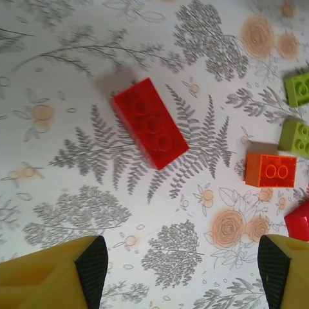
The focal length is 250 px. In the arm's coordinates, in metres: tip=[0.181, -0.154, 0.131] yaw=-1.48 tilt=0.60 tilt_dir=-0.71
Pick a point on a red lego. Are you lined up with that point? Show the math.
Red lego: at (150, 123)
Going straight down, the gripper lands at: (115, 191)
Gap right in the picture ≈ 0.022 m
Gap up in the picture ≈ 0.053 m
Picture right, in the arm's axes = (cos(yaw), sin(yaw)) = (cos(-1.48), sin(-1.48)) = (0.091, -0.996)
Picture up, in the arm's axes = (-sin(yaw), cos(yaw)) = (0.996, 0.091)
Move = gap right · picture right + gap up · picture up = 0.022 · (0.091, -0.996) + 0.053 · (0.996, 0.091) = (0.055, -0.017) m
Target = tip + move = (0.181, -0.154) + (0.055, -0.017) = (0.236, -0.171) m
Length of the move = √(0.055² + (-0.017)²) = 0.058 m
Lined up (within 0.02 m)? 0.058 ≥ 0.02, so no
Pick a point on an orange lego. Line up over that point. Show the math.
Orange lego: at (270, 170)
Going straight down, the gripper lands at: (115, 191)
Gap right in the picture ≈ 0.144 m
Gap up in the picture ≈ 0.010 m
Picture right, in the arm's axes = (cos(yaw), sin(yaw)) = (cos(-1.48), sin(-1.48)) = (0.091, -0.996)
Picture up, in the arm's axes = (-sin(yaw), cos(yaw)) = (0.996, 0.091)
Move = gap right · picture right + gap up · picture up = 0.144 · (0.091, -0.996) + 0.010 · (0.996, 0.091) = (0.023, -0.143) m
Target = tip + move = (0.181, -0.154) + (0.023, -0.143) = (0.204, -0.297) m
Length of the move = √(0.023² + (-0.143)²) = 0.145 m
Lined up already (within 0.02 m)? 0.145 ≥ 0.02, so no
